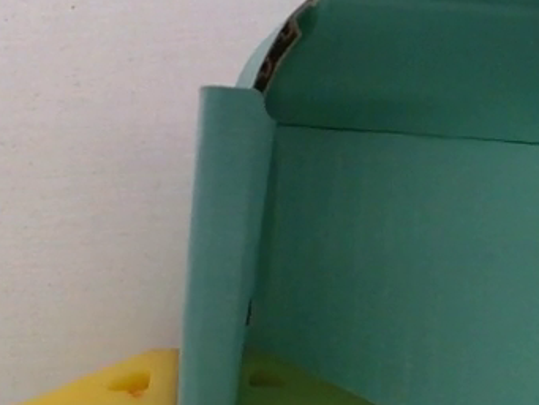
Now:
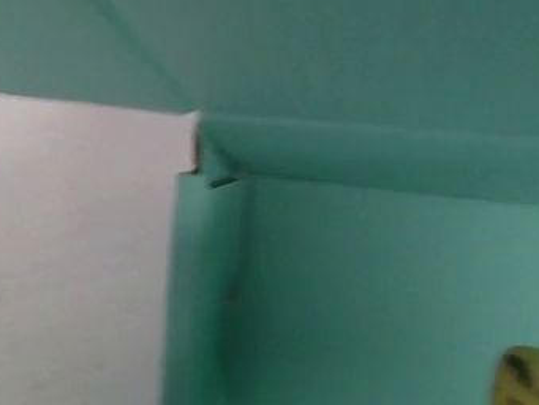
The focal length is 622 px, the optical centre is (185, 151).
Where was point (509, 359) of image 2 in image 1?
on the gripper
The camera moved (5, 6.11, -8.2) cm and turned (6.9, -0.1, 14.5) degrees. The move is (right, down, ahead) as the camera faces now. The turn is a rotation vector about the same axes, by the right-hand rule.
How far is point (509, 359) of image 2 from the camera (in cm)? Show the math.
In image 1: it moves with the camera, so can't triangulate
Depth by eye: about 8.9 cm
